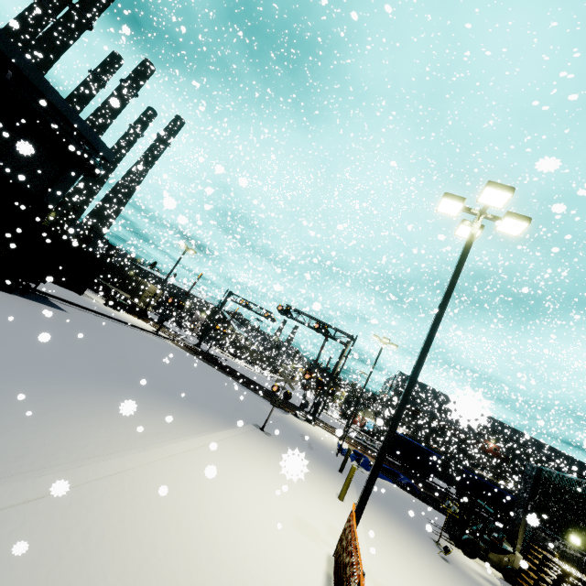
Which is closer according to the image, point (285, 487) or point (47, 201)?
point (285, 487)

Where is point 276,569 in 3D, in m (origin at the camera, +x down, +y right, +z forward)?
(4.64, -0.27, 4.93)

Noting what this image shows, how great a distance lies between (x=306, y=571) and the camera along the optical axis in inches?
208

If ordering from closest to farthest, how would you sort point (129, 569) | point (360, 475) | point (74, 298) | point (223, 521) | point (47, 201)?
point (129, 569) < point (223, 521) < point (360, 475) < point (47, 201) < point (74, 298)

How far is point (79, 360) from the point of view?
1048 centimetres

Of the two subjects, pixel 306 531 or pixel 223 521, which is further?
pixel 306 531

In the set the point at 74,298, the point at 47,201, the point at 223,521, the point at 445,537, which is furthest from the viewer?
the point at 74,298

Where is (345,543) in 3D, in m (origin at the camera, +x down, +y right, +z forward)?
(4.77, 1.00, 5.59)

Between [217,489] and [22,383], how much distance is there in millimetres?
5189

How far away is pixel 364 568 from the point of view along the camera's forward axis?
658 cm

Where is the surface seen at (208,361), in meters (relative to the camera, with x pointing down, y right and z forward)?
(7.17, -8.90, 30.80)

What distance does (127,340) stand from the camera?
19.1 metres

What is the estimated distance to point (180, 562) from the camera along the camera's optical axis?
3.99 m

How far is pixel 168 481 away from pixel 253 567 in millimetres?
2187

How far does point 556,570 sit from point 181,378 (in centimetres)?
1703

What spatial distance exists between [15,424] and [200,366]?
2085 cm

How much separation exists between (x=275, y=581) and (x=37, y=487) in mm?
3760

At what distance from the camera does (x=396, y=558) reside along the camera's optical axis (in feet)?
27.8

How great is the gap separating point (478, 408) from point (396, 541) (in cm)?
1230

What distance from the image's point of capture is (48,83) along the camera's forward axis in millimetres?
17062

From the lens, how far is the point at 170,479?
5.80 meters

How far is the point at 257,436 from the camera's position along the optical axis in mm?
12430
